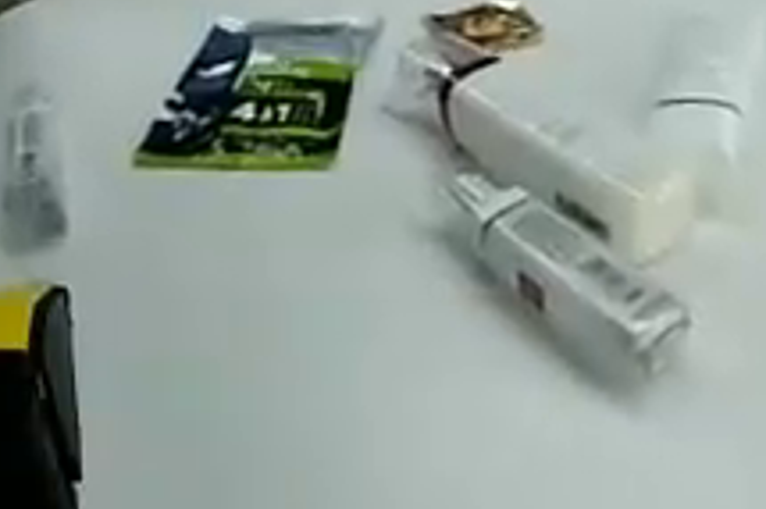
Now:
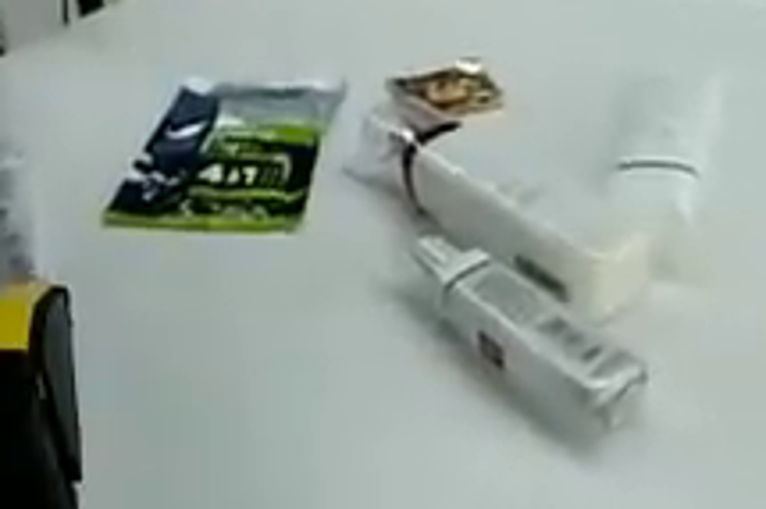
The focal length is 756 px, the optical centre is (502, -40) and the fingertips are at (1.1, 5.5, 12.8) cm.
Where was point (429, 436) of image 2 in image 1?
[468, 380]
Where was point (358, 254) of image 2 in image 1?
[394, 192]
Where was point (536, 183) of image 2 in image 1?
[576, 120]
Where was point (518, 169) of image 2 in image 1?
[558, 106]
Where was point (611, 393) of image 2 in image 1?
[652, 336]
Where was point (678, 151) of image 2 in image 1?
[720, 88]
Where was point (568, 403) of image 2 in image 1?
[610, 347]
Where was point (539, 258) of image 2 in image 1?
[580, 196]
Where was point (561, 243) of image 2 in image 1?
[601, 182]
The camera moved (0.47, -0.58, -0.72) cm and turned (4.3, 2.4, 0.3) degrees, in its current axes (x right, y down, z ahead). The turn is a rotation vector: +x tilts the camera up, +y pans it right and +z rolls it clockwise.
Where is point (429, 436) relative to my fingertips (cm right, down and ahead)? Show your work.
Match in image 1: (468, 380)
Lens distortion: too large to triangulate
Depth: about 23.2 cm
Right of the camera: about -2.6 cm
Down from the camera: about 17.2 cm
Offset = (right, down, depth) - fingertips = (-2.6, 17.2, 23.2) - (1.1, 5.5, 12.8) = (-3.7, 11.7, 10.4) cm
Is that point where the fingertips would close? no
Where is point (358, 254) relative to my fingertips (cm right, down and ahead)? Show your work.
Match in image 1: (394, 192)
Lens distortion: too large to triangulate
Depth: about 33.2 cm
Right of the camera: about -6.8 cm
Down from the camera: about 13.9 cm
Offset = (right, down, depth) - fingertips = (-6.8, 13.9, 33.2) - (1.1, 5.5, 12.8) = (-7.9, 8.4, 20.4) cm
Is that point where the fingertips would close? no
